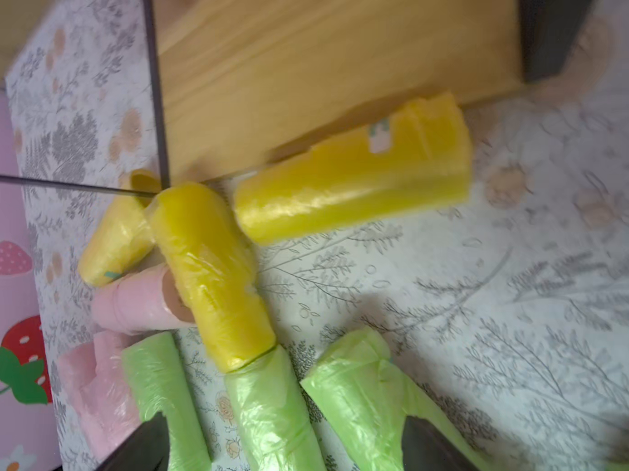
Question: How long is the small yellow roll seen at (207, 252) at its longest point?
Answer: My estimate is 0.137 m.

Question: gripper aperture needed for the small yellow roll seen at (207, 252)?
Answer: 0.063 m wide.

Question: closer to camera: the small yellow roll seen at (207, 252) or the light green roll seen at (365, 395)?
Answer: The light green roll, I think.

